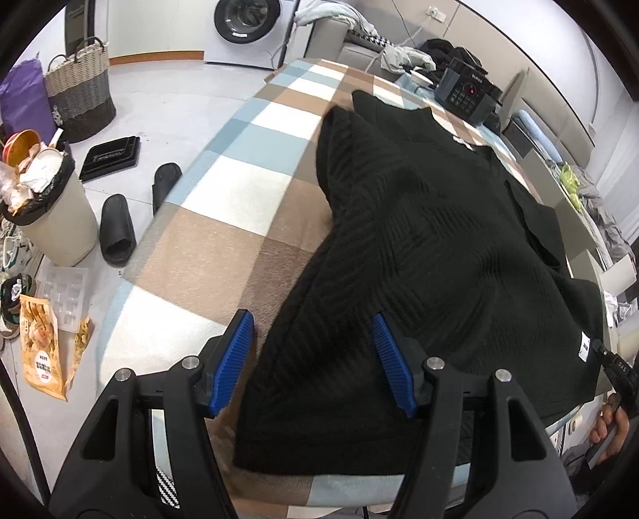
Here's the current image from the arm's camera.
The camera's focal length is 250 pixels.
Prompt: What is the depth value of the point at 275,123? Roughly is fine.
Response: Depth: 24 centimeters.

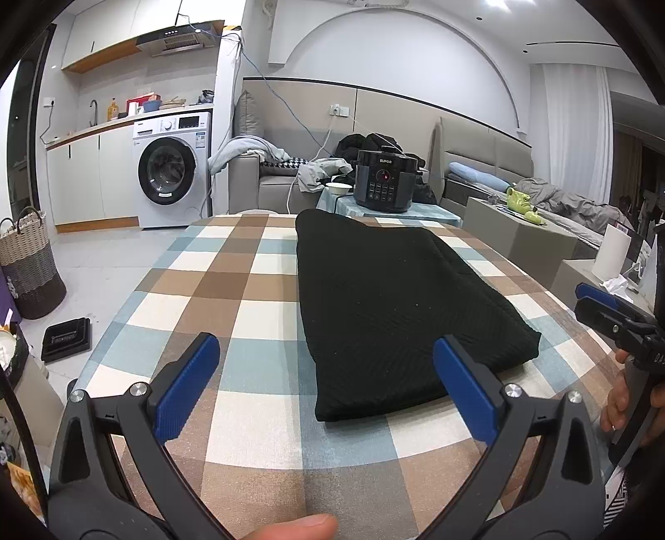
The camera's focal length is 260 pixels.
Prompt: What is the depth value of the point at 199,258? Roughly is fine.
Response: Depth: 36 centimeters.

